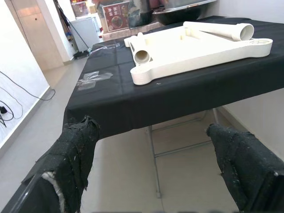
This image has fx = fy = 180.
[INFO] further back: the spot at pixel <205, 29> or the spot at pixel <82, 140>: the spot at pixel <205, 29>
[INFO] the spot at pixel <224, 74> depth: 0.481 metres
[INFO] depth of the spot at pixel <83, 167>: 0.078 metres
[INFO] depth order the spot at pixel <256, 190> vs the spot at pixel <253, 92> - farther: the spot at pixel <253, 92>
